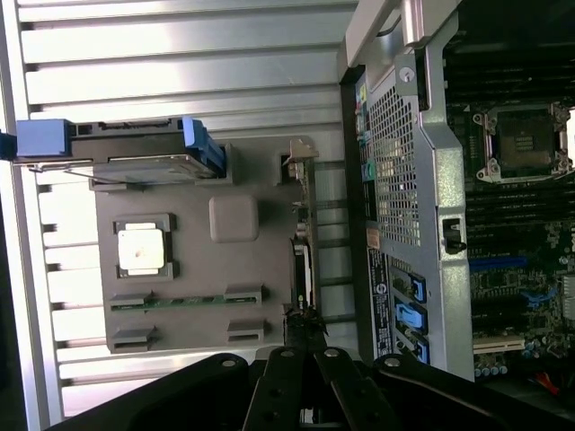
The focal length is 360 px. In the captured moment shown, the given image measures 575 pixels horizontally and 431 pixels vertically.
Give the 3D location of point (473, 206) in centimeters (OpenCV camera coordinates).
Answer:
(18.5, -1.2, 34.7)

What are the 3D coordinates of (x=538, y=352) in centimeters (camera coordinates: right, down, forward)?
(25.5, 13.5, 35.5)

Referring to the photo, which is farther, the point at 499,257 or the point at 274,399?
the point at 499,257

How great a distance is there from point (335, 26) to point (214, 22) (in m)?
0.122

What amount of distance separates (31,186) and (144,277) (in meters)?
0.149

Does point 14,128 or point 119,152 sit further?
point 14,128

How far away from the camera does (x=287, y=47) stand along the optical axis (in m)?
0.355

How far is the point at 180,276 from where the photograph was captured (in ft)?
1.159

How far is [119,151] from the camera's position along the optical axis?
0.201 m

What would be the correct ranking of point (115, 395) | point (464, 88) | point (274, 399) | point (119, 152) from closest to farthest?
point (274, 399) < point (119, 152) < point (464, 88) < point (115, 395)

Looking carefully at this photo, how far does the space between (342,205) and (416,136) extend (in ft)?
0.510

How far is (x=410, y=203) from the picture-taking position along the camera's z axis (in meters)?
0.236

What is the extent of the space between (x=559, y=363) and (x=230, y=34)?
463 millimetres

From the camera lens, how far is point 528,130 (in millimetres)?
346

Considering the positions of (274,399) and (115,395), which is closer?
(274,399)

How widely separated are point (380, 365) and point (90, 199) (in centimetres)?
34.5

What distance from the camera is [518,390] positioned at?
0.335 m

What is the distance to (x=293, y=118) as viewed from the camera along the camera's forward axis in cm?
35.8

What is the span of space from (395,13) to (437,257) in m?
0.154

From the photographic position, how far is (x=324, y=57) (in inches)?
14.03

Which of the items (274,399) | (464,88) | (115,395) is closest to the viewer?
(274,399)

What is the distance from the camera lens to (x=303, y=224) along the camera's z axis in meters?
0.286

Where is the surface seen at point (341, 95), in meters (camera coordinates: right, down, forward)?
(0.053, -0.120, 0.342)
